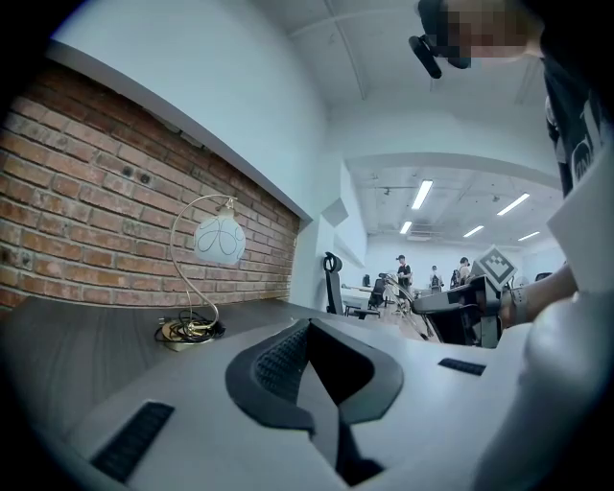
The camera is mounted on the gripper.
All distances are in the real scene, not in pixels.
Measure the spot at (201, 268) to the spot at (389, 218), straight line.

Roughly 5.14m.

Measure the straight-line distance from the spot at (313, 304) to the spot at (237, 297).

0.64m

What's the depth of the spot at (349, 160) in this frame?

Approximately 1.35m.

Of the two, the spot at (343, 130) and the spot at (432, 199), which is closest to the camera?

That would be the spot at (343, 130).

